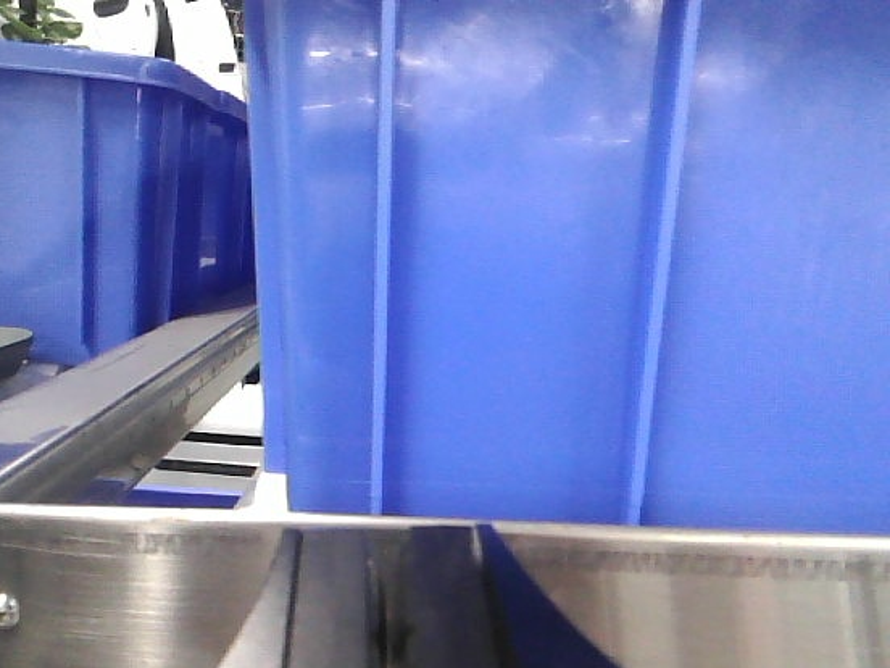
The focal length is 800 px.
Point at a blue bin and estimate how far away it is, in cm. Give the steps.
Pixel: (54, 192)
Edge pixels: (38, 357), (64, 49)
Apparent size = √((64 - 38)² + (357 - 49)²) = 309 px
Actual size ≈ 16.7 cm
Distance from the camera = focal length · actual size / apparent size = 800 · 16.7 / 309 = 43.2 cm
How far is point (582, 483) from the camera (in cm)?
22.3
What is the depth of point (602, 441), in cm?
21.9
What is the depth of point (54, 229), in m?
0.444
